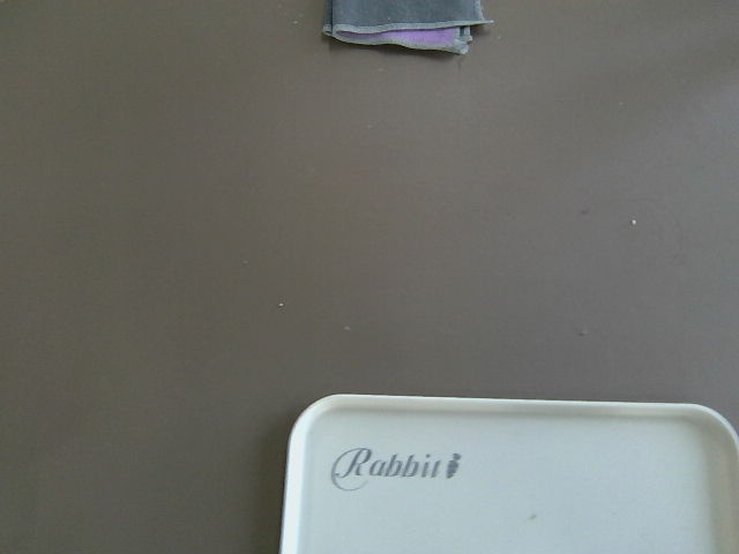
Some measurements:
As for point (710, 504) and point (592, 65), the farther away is point (592, 65).
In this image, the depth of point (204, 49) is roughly 0.440 m.
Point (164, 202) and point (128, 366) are 0.126 m apart.
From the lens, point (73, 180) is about 0.414 m away.
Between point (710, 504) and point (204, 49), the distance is 0.516 m.
